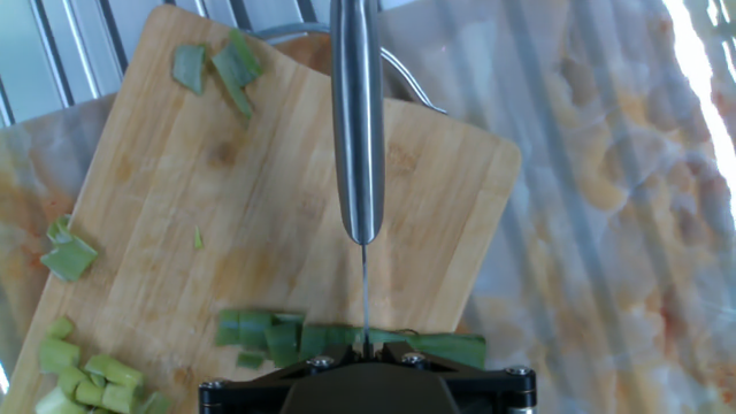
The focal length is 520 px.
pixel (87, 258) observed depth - 12.1 inches
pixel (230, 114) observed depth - 12.0 inches
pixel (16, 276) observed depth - 12.9 inches
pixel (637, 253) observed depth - 12.6 inches
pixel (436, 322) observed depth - 12.1 inches
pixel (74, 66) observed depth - 12.8 inches
